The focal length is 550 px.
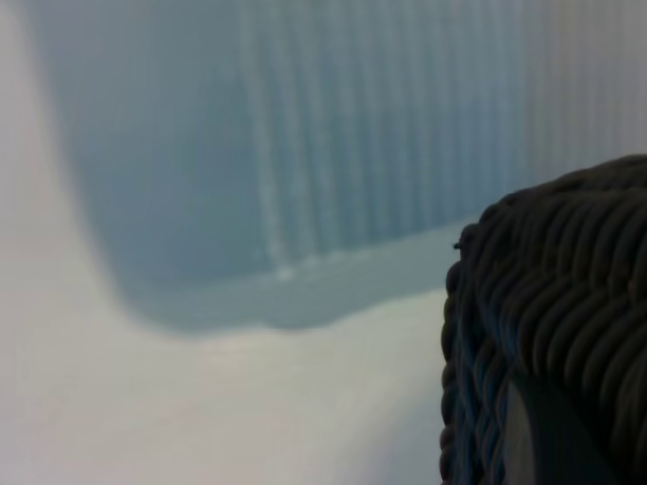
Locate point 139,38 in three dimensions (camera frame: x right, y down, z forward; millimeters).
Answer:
(-62, -69, 186)

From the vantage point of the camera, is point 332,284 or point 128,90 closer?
point 128,90

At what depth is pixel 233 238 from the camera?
22.7 centimetres

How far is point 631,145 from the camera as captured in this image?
27.0 cm

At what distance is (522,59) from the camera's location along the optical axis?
0.763ft

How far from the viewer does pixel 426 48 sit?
0.221m

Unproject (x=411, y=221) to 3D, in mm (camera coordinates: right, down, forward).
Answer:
(41, -10, 252)

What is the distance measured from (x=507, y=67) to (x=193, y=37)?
13.0 centimetres

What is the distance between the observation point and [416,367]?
0.873ft

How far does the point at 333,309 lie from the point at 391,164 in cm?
7.0

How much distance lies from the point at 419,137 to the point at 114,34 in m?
0.125

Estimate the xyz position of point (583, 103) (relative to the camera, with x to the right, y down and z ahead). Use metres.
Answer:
(0.119, -0.064, 0.250)

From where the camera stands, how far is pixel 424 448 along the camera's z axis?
0.929ft

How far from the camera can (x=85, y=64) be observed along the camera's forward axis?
18.6 cm

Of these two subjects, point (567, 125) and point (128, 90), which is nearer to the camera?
point (128, 90)

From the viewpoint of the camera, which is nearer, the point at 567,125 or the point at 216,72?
the point at 216,72

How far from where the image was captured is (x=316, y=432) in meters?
0.247

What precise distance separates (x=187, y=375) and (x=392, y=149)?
129mm

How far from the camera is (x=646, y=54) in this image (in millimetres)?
261

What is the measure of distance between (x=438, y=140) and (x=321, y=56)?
0.209 ft

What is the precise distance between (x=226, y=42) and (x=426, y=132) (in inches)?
3.61
